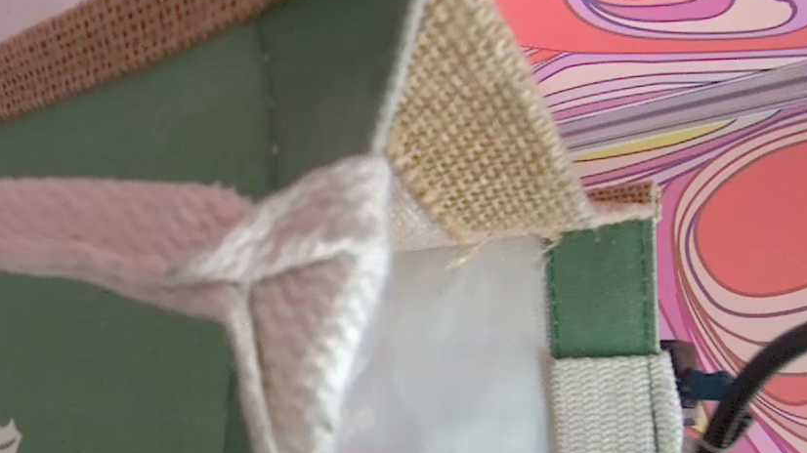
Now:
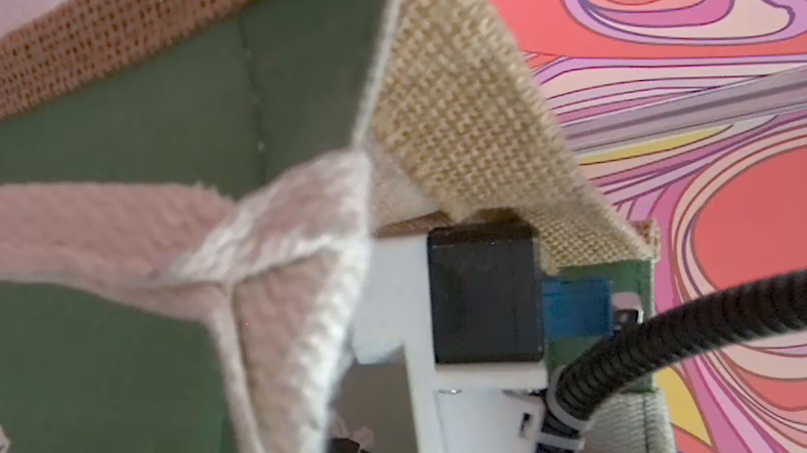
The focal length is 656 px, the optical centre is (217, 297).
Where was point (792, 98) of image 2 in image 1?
[795, 92]
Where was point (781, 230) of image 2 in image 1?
[784, 225]
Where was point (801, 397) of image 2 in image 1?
[805, 392]
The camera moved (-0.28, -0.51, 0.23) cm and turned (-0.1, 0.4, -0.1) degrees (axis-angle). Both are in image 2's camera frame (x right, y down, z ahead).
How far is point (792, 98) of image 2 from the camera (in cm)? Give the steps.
Same point in image 1: (795, 92)
Lens distortion: small, but non-square pixels can throw off triangulation
Estimated depth ≈ 70.3 cm
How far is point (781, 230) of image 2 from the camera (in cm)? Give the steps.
Same point in image 1: (784, 225)
Lens distortion: small
Without the rotation = (784, 225) rotated by (0.1, -0.4, 0.1) degrees = (776, 225)
Disparity in x = 776 - 781 = -5 px, too small to triangulate
Estimated depth ≈ 72.4 cm
